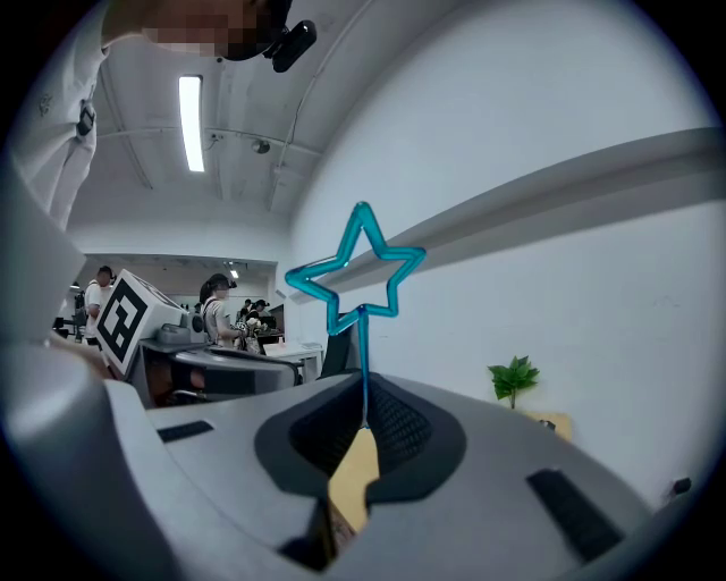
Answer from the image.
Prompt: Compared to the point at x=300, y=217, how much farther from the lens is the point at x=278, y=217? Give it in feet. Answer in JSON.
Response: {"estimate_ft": 2.0}

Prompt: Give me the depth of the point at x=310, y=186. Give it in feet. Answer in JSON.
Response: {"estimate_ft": 7.2}

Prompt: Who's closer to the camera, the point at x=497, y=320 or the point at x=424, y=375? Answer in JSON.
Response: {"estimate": "point at x=497, y=320"}

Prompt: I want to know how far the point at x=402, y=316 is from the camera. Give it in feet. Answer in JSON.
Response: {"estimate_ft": 3.1}

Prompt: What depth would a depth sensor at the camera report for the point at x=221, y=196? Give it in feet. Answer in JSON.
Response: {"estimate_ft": 7.9}

